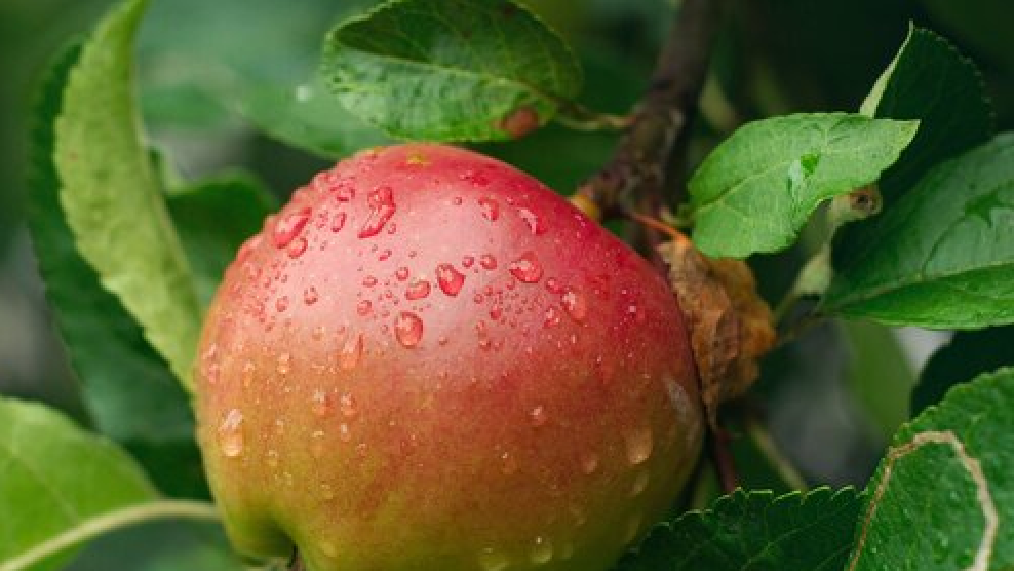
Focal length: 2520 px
Work out how far the green leaf at pixel (105, 327) is from the camera's viewpoint. In centimeters, please. -> 42.8
Work out how far the apple at pixel (442, 395) is from the camera's viewpoint. In centimeters, please. -> 32.9
Work out how far the point at (920, 212) is from the camera's viewpoint. In centimeters, please. -> 35.7
Work out how far the point at (99, 214) is from the camera's viewpoint. In centimeters, please. -> 41.2
Work out how far the point at (830, 144) is from the camera's viewpoint. In centimeters, please. -> 33.3
